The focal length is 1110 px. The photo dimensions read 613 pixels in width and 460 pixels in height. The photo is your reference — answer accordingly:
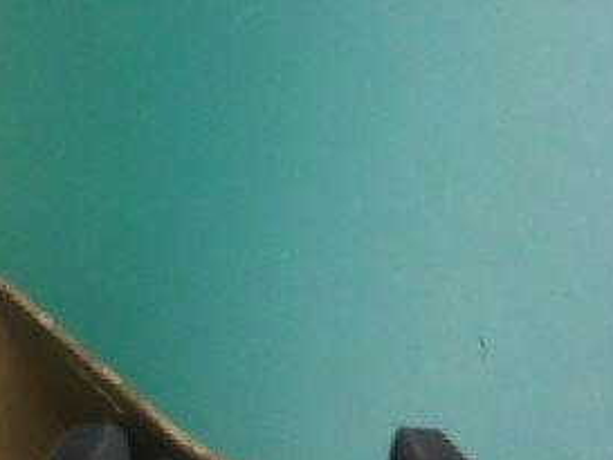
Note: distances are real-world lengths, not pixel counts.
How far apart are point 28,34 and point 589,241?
0.280 meters

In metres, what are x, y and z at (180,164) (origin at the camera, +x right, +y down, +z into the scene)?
(-0.056, -0.029, 0.491)

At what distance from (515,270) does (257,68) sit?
151 mm

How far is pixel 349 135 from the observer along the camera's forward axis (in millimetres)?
486

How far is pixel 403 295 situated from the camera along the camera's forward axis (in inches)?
17.76

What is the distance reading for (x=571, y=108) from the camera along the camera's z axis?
0.478 metres

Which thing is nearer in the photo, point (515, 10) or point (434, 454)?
point (434, 454)

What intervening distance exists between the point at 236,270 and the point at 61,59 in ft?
0.475

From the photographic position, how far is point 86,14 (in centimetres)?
53.4

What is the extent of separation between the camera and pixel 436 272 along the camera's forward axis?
1.488 feet

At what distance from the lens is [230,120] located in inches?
19.58

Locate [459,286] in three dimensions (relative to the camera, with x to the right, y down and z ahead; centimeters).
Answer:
(6.1, 2.2, 44.9)

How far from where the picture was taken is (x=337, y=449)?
427mm

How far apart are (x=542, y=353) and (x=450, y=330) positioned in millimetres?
36

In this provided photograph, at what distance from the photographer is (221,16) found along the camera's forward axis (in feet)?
1.716

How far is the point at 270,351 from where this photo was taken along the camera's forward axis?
448 millimetres

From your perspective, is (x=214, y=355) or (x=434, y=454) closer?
(x=434, y=454)

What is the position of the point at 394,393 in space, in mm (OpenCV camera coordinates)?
(34, 64, 434)

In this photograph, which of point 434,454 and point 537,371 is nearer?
point 434,454

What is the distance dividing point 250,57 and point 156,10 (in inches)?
2.22

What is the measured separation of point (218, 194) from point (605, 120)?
0.545 ft
